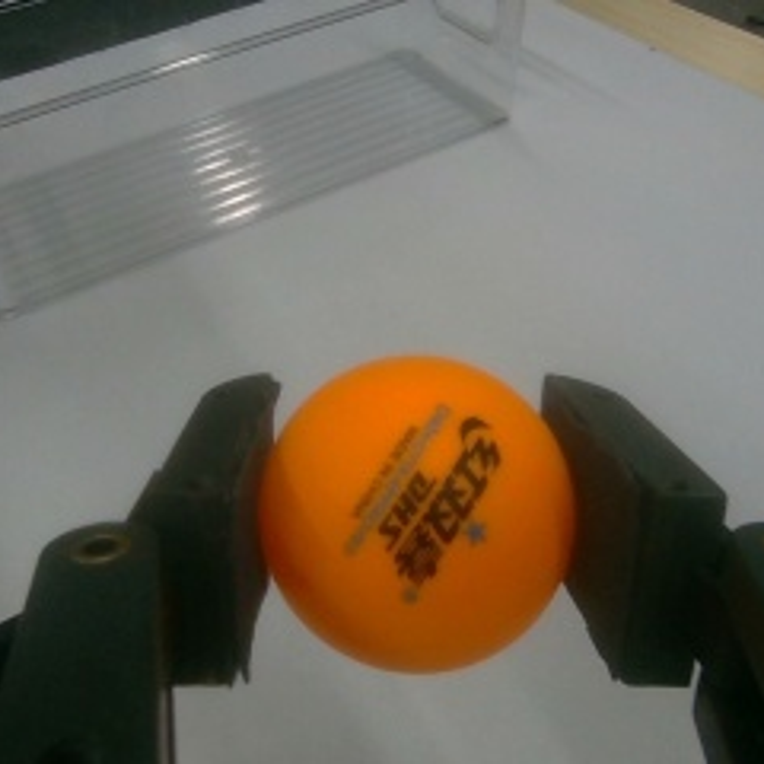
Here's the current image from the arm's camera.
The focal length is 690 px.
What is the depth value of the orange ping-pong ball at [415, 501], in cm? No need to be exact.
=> 7 cm
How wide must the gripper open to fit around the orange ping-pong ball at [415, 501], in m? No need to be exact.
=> 0.04 m
